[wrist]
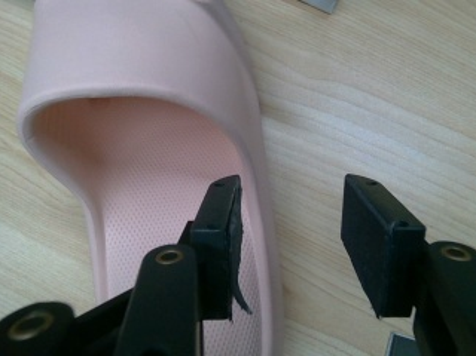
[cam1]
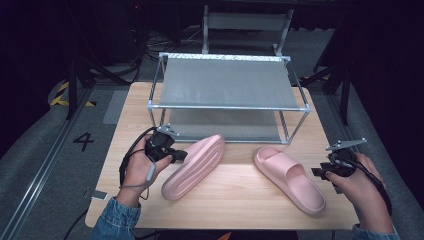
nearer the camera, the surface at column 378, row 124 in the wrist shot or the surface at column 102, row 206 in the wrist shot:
The surface at column 102, row 206 in the wrist shot.
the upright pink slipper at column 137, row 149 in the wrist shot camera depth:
6.9 in.
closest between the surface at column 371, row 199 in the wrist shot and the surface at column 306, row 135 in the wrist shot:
The surface at column 371, row 199 in the wrist shot.
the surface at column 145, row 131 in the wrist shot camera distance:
7.0 in.
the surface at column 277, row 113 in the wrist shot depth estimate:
7.7 in.
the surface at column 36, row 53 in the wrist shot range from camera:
5.1 in.
